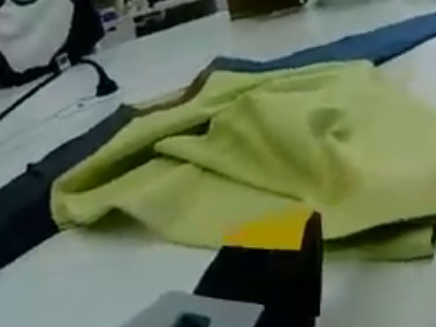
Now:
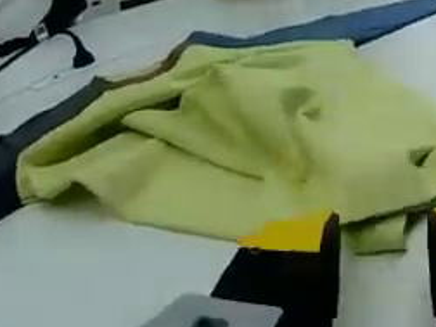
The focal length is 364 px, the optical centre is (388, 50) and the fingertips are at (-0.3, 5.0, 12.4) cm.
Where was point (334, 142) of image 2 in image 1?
[364, 160]
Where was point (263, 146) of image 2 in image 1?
[296, 167]
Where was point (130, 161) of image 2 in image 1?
[167, 186]
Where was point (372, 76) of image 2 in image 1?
[396, 94]
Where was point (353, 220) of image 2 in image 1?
[371, 226]
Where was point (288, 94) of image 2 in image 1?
[315, 115]
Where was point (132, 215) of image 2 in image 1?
[179, 238]
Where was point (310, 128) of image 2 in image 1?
[340, 148]
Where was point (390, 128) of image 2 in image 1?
[415, 144]
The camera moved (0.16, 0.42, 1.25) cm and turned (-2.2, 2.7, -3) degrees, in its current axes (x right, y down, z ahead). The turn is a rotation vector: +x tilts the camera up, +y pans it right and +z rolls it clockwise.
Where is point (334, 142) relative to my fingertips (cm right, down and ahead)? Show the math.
Same point in image 1: (364, 160)
Lens distortion: small
Without the rotation = (364, 160) rotated by (2.2, -2.7, 3) degrees = (342, 144)
Disparity in x = 342 - 334 = 8 px, too small to triangulate
Depth ≈ 16.5 cm
Right of the camera = (x - centre x) * depth / focal length = (334 - 388) * 16.5 / 364 = -2.4 cm
Down from the camera = (y - centre y) * depth / focal length = (142 - 50) * 16.5 / 364 = 4.2 cm
Offset = (right, down, depth) - fingertips = (-2.4, 4.2, 16.5) - (-0.3, 5.0, 12.4) = (-2.1, -0.8, 4.1) cm
Between the fingers? no
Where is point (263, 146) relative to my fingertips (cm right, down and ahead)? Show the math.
Same point in image 1: (296, 167)
Lens distortion: too large to triangulate
Depth ≈ 17.4 cm
Right of the camera ≈ -6.4 cm
Down from the camera ≈ 4.9 cm
Offset = (right, down, depth) - fingertips = (-6.4, 4.9, 17.4) - (-0.3, 5.0, 12.4) = (-6.1, -0.1, 5.0) cm
Between the fingers? no
